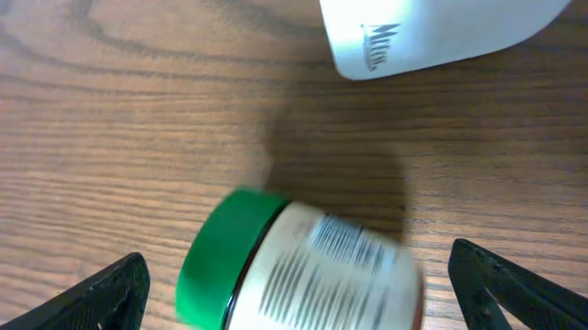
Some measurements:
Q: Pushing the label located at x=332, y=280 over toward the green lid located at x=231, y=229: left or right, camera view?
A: Left
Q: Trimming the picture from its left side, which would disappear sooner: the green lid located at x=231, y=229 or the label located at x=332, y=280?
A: The green lid
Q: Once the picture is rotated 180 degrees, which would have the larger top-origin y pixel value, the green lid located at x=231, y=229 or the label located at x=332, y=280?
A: The green lid
